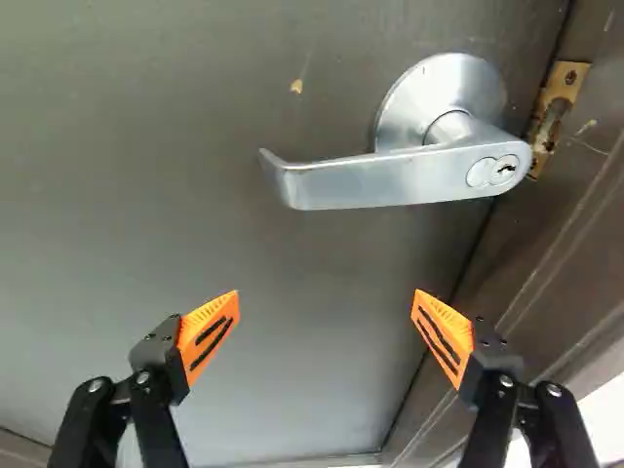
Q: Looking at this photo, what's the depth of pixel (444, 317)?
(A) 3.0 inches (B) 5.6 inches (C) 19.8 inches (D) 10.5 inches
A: B
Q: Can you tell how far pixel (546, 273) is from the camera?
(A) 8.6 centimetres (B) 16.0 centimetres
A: B
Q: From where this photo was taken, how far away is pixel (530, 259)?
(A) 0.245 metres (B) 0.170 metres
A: B
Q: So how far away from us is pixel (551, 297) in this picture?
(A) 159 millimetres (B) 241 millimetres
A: A
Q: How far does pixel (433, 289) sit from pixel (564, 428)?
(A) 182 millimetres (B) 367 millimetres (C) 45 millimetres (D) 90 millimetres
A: A
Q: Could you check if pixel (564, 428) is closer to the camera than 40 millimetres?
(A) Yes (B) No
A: B
